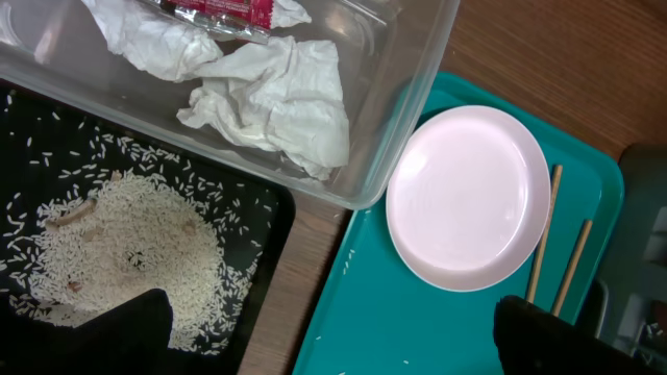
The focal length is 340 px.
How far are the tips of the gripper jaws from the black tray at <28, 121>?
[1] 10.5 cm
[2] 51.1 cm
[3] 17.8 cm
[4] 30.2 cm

4

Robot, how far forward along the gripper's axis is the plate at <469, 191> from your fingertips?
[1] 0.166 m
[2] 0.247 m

2

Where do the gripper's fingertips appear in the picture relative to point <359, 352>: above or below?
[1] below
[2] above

2

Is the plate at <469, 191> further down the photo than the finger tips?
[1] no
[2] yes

1

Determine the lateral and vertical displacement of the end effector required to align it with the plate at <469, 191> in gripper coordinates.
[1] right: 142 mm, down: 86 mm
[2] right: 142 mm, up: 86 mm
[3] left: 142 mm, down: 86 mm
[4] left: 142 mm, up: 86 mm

1

